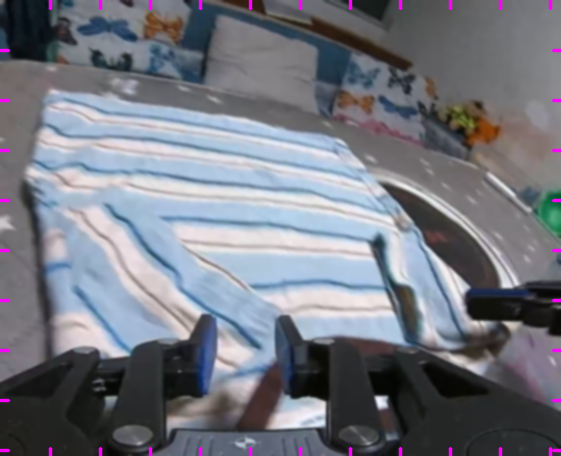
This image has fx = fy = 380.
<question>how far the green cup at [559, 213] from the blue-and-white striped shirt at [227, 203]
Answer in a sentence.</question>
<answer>The estimated distance from the blue-and-white striped shirt at [227, 203] to the green cup at [559, 213] is 77.2 inches.</answer>
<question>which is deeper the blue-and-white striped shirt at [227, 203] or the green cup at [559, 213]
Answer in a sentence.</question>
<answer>Out of the blue-and-white striped shirt at [227, 203] and the green cup at [559, 213], the one further from the camera is the green cup.</answer>
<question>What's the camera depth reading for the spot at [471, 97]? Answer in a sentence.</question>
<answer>From the lens, the spot at [471, 97] is about 85.5 inches away.</answer>
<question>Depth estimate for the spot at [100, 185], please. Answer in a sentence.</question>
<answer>The estimated depth of the spot at [100, 185] from the camera is 10.7 inches.</answer>
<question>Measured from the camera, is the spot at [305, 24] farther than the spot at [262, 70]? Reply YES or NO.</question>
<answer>YES</answer>
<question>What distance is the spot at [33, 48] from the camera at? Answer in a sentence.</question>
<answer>The estimated depth of the spot at [33, 48] from the camera is 37.7 inches.</answer>
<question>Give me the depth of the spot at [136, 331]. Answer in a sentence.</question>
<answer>Along the camera's viewing axis, the spot at [136, 331] is 7.2 inches out.</answer>
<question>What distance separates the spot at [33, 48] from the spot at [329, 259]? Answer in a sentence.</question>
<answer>Taking depth into account, the spot at [33, 48] and the spot at [329, 259] are 47.7 inches apart.</answer>
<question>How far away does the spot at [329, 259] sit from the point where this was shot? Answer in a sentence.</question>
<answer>In this image, the depth of the spot at [329, 259] is roughly 12.4 inches.</answer>
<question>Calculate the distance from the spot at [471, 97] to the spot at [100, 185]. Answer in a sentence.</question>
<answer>The 3D distance between the spot at [471, 97] and the spot at [100, 185] comes to 97.6 inches.</answer>
